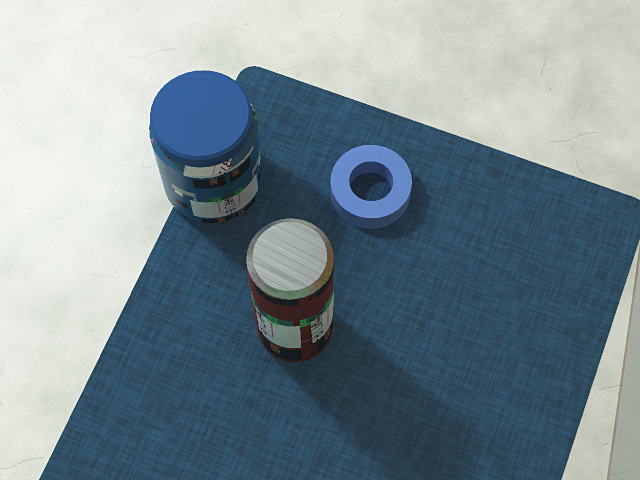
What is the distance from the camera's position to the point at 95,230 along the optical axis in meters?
0.893

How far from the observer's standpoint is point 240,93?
0.818 meters

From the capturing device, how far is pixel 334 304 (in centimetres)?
86.9

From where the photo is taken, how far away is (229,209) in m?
0.873

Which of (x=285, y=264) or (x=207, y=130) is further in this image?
(x=207, y=130)

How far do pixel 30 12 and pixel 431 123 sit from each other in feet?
1.077

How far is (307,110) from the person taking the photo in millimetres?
930

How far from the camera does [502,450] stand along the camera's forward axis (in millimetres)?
827

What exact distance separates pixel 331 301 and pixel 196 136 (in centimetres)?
14.0

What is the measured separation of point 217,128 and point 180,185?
0.182 feet

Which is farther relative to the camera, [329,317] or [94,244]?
[94,244]

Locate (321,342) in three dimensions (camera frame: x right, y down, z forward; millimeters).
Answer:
(1, 70, 832)

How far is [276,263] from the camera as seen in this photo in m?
0.737

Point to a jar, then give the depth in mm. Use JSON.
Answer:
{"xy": [206, 146], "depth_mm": 803}

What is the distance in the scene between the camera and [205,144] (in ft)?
2.635

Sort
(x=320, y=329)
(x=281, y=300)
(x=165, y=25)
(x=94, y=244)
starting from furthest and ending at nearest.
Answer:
(x=165, y=25) > (x=94, y=244) > (x=320, y=329) > (x=281, y=300)

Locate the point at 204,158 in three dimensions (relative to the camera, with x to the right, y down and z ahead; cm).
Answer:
(-7.5, -5.3, 80.1)

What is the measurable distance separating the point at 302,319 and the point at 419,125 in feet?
0.737
